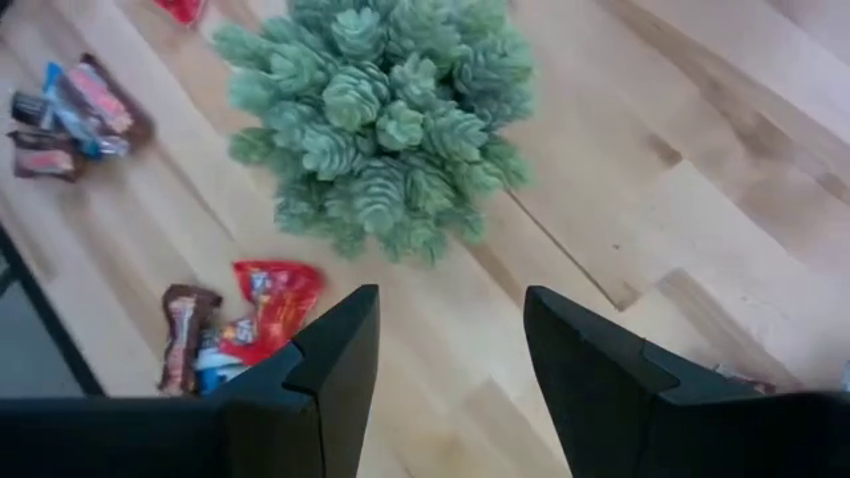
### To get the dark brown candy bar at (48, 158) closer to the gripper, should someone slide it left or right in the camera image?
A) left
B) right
B

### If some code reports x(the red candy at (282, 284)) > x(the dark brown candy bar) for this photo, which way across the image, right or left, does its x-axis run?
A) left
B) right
B

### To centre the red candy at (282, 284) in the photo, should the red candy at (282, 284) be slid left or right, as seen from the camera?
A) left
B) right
B

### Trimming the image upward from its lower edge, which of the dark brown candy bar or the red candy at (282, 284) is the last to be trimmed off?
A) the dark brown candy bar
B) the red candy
A

